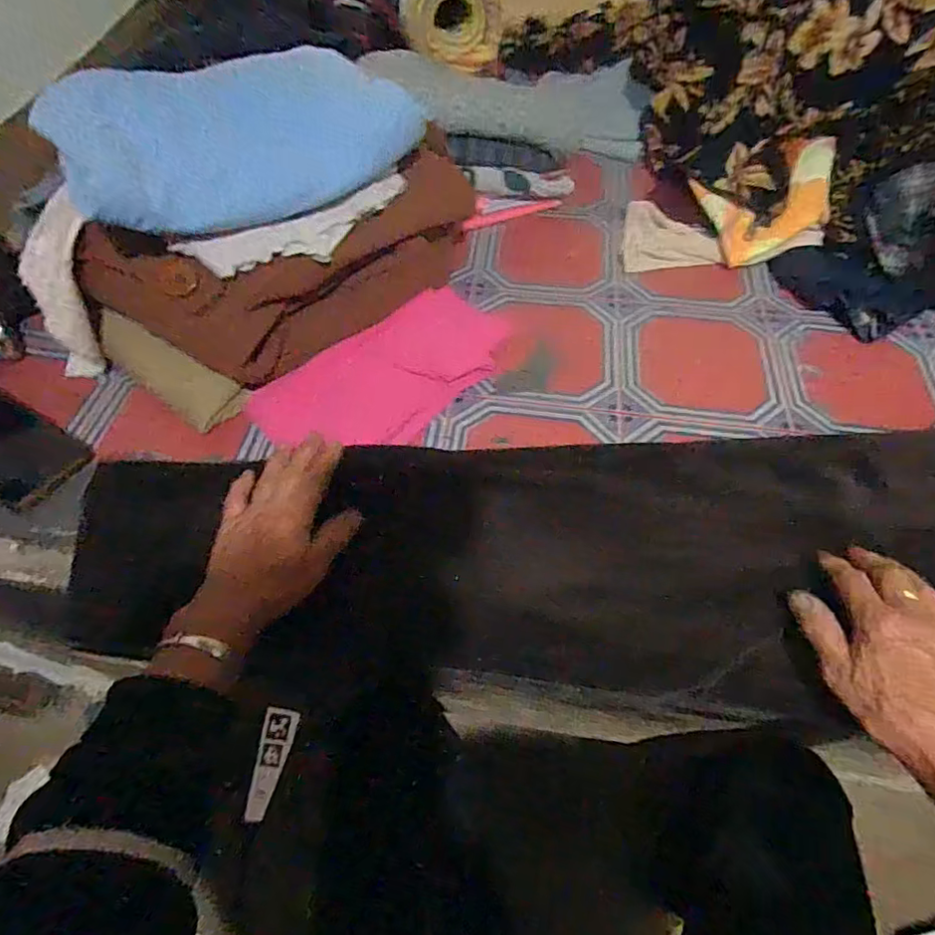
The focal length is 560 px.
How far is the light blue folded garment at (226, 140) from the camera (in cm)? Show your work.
Opposite edges: (60, 161), (426, 124)
Real span ≈ 31.1 cm
Span in the image = √((426 - 60)² + (161 - 124)²) = 368 px
Distance = focal length · real span / span in the image = 560 · 31.1 / 368 = 47.3 cm
